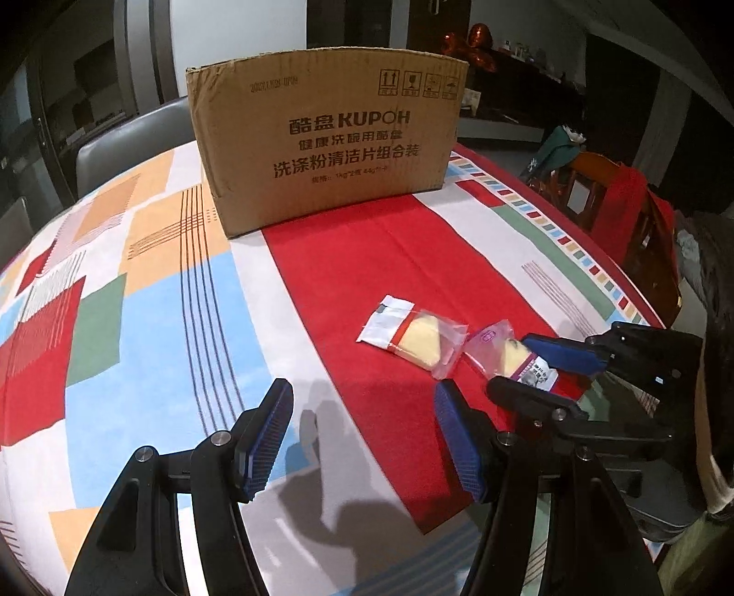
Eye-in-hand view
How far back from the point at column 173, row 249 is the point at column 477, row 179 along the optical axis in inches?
by 3.8 inches
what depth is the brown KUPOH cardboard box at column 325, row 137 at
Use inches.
7.3 inches.
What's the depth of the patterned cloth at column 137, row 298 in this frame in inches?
Looks like 7.1 inches.
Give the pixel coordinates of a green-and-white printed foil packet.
The camera can't see the green-and-white printed foil packet from here.
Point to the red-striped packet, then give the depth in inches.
column 410, row 334, 6.4 inches
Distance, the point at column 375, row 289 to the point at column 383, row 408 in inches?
roughly 3.3 inches
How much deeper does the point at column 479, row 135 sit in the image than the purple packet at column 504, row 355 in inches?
Roughly 76.3 inches.
